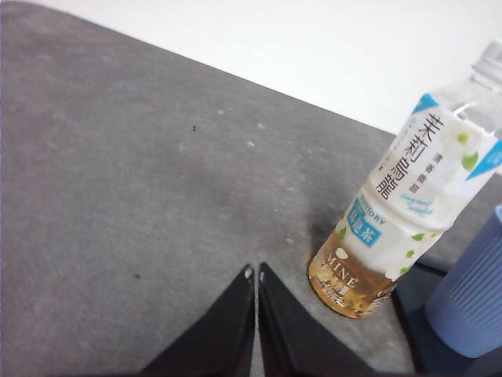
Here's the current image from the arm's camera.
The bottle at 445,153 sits 145 mm from the gripper's fingertips.
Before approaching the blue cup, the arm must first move 161 mm right and 113 mm down.
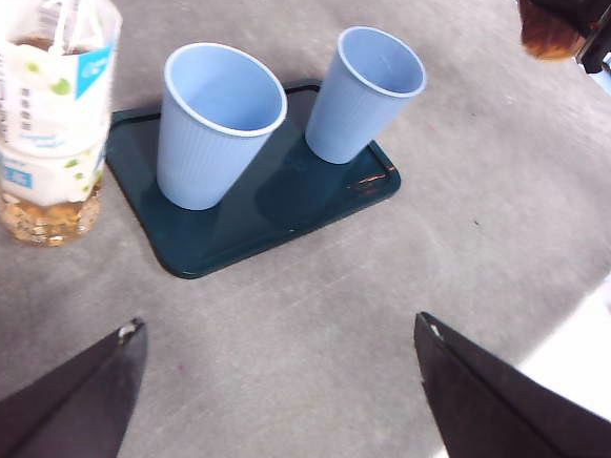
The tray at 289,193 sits 315 mm from the gripper's fingertips.
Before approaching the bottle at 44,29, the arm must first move 103 mm left and 73 mm up.
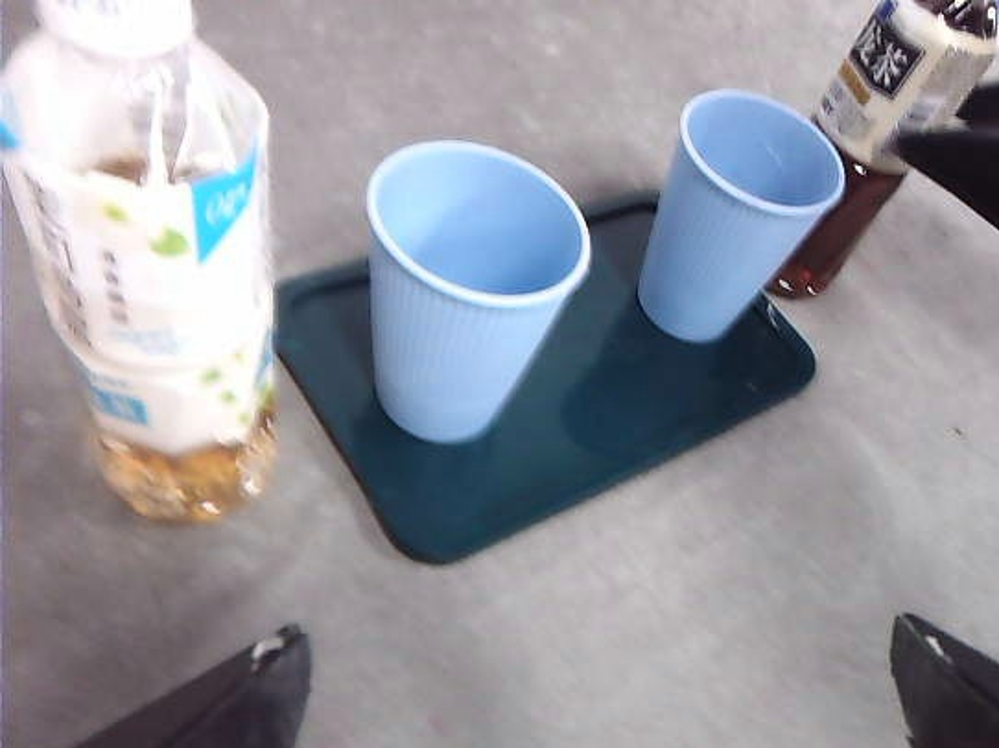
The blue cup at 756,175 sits 373 mm from the gripper's fingertips.
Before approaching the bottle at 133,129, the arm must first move 113 mm left and 71 mm up.
